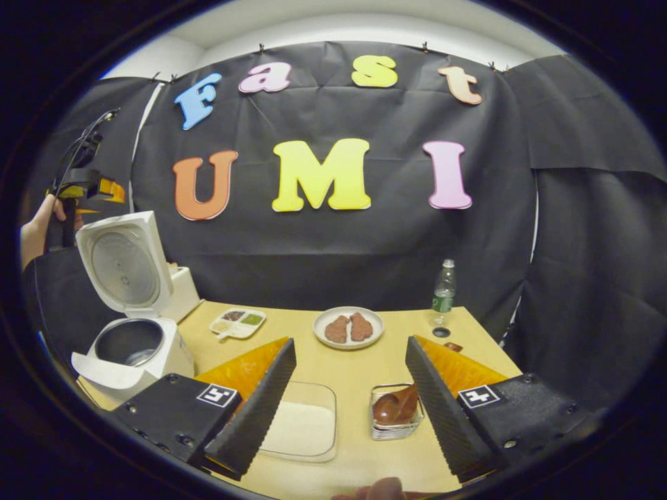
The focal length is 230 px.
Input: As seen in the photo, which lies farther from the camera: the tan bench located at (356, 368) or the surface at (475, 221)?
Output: The farther one is the surface at (475, 221).
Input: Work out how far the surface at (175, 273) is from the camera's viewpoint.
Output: Looks like 61.9 cm.
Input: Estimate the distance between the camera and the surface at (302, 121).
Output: Approximately 73.2 cm.
